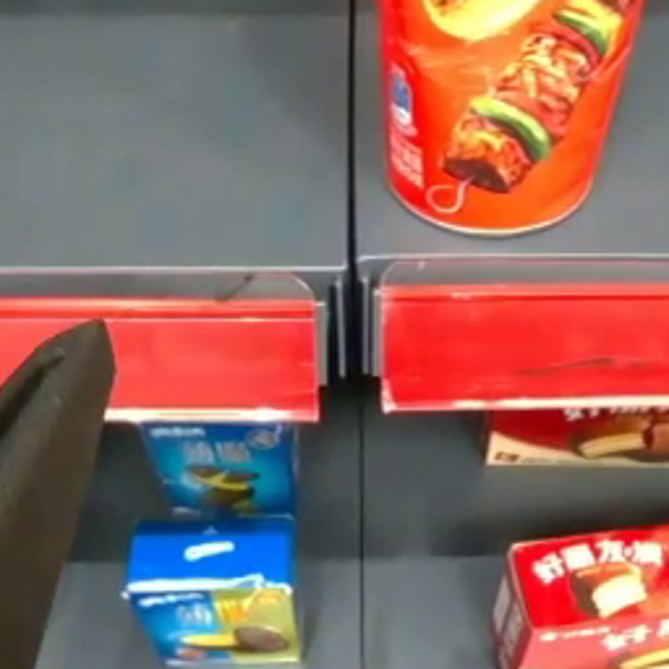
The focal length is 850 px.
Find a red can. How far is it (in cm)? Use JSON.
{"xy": [508, 53], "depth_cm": 21.3}
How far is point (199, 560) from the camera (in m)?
0.479
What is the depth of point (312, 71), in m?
0.317
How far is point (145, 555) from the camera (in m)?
0.481
